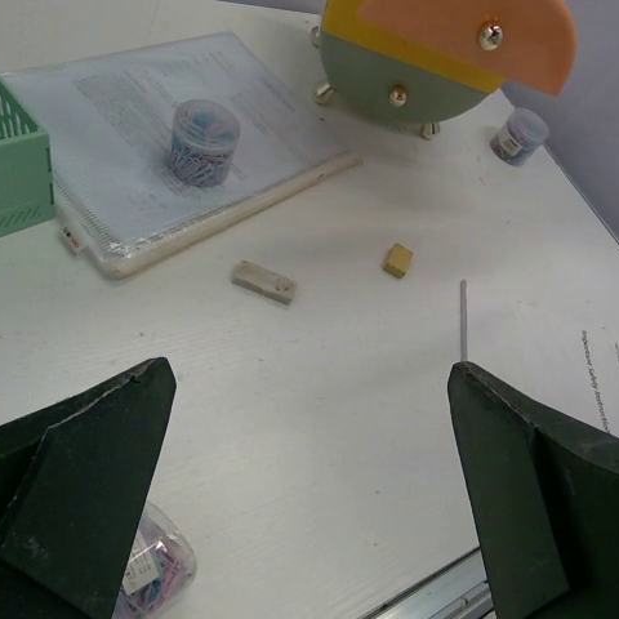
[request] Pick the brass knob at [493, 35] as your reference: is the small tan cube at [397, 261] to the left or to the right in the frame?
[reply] left
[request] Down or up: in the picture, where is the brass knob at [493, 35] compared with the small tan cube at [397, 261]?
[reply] up
